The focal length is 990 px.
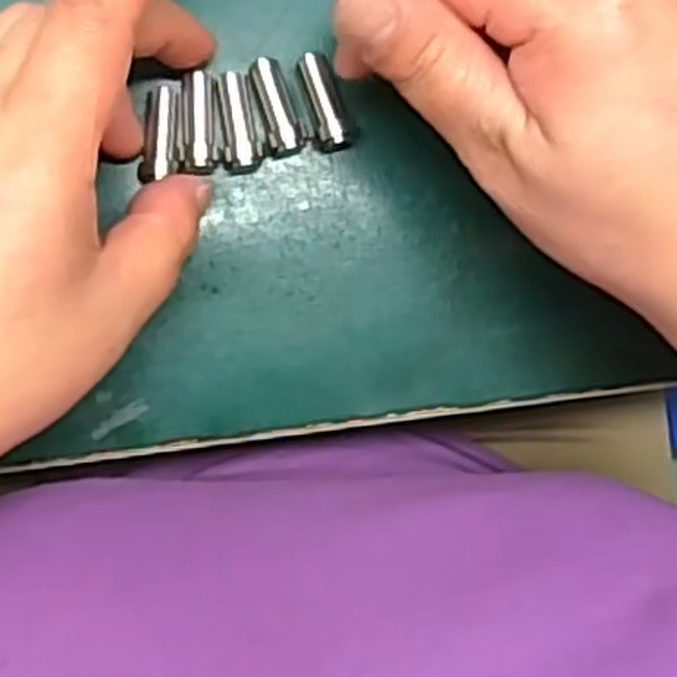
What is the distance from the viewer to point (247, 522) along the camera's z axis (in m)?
0.254

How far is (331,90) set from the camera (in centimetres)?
27.2

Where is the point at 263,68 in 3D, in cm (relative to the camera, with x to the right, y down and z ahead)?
(-2.1, -7.5, 26.9)

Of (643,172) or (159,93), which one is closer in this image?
(643,172)

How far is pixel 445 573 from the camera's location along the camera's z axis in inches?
9.47

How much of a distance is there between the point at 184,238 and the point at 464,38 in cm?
8.5

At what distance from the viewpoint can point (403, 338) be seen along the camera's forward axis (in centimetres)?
28.6

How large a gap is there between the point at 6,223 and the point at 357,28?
87 millimetres

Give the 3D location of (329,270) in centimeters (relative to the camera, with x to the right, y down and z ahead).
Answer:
(-0.3, -1.9, 28.1)

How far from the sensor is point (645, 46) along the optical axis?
0.206 metres

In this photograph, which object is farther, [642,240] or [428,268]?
[428,268]

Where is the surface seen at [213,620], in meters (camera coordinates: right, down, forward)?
(-0.028, 0.062, 0.225)

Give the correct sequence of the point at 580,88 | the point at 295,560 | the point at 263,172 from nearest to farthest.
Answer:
the point at 580,88, the point at 295,560, the point at 263,172

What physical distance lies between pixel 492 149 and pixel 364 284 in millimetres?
69

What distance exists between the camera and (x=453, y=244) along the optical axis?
28.7 centimetres

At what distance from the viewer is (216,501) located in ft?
0.859

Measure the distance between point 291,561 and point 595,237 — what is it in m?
0.104

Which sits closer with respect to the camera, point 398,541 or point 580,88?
point 580,88

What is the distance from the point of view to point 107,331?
228 mm

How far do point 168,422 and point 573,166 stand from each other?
130 mm

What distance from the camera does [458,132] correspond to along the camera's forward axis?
22.8 cm

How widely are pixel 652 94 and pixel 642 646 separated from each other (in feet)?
0.378

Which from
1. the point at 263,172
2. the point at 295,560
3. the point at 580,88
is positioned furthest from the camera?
the point at 263,172
